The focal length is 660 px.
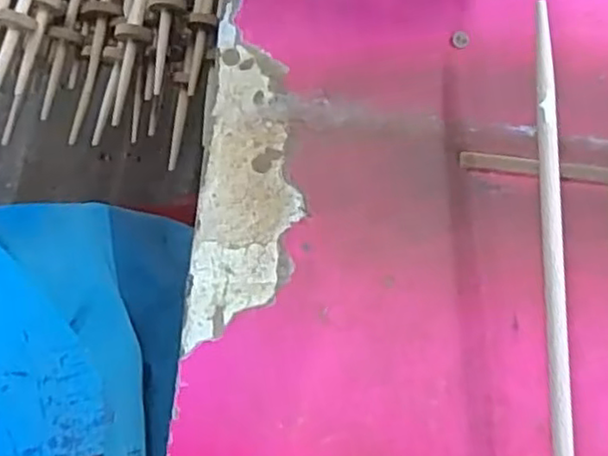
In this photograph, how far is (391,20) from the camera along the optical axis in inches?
15.79

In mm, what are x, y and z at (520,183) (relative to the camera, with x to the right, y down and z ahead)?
(131, -28, 395)

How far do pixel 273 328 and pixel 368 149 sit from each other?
0.12 meters

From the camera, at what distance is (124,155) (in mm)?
1055

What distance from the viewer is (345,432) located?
1.288ft

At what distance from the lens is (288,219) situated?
1.312ft

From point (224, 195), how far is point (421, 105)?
131mm

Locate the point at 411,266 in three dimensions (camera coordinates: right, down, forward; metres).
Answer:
(0.064, 0.021, 0.399)

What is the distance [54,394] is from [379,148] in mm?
214

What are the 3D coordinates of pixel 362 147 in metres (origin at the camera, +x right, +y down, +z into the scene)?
(0.036, -0.050, 0.401)

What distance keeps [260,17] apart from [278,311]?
17.9 cm

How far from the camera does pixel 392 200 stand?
0.40 m

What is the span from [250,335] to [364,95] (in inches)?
6.16

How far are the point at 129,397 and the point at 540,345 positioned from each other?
9.43 inches

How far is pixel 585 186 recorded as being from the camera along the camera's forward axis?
0.39 metres

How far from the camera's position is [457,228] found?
1.305ft

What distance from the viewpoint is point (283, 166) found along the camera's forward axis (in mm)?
401

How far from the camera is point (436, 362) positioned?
0.40 meters
